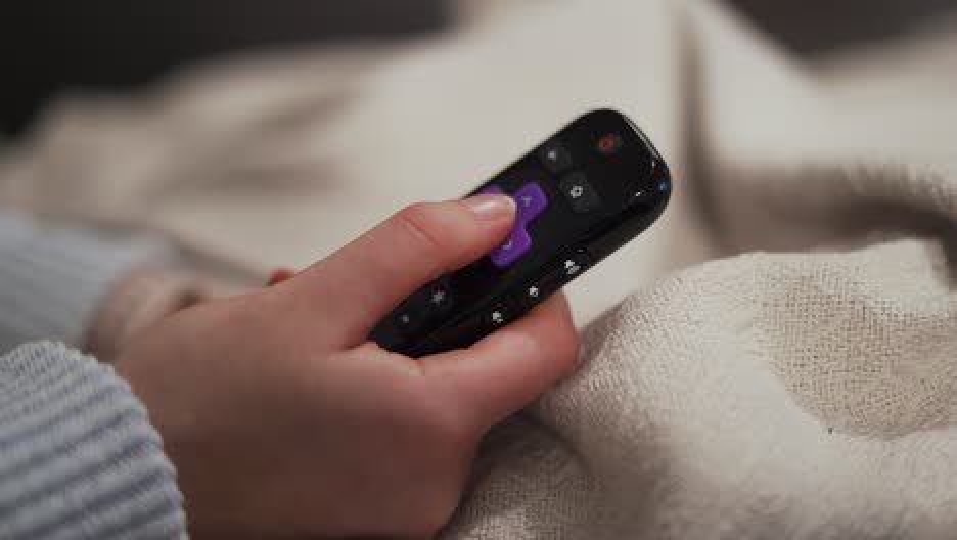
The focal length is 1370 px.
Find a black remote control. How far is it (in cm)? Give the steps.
Pixel: (544, 234)
Edge pixels: (401, 352), (647, 140)
Size in the image = sqrt((647 - 401)^2 + (352 - 140)^2) = 325 px
True size: about 8.8 cm
Depth = focal length * true size / size in the image = 1370 * 8.8 / 325 = 37.1 cm
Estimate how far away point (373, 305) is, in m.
0.36
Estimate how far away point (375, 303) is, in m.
0.36
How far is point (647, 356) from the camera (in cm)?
35.5
